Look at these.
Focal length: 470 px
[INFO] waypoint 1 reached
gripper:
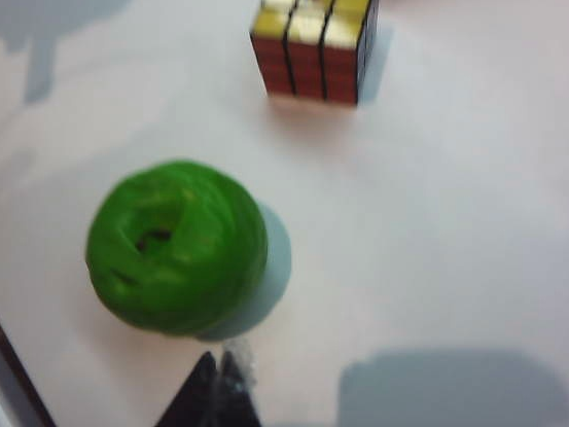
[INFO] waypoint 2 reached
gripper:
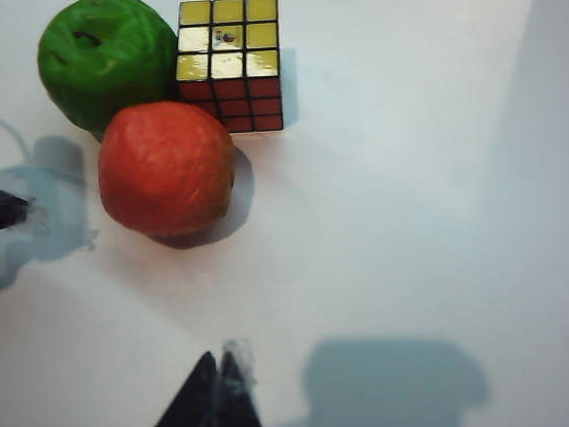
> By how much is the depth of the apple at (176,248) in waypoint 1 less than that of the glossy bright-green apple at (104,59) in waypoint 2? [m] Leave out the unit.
0.055
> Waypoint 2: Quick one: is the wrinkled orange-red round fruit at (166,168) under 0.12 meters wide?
Yes
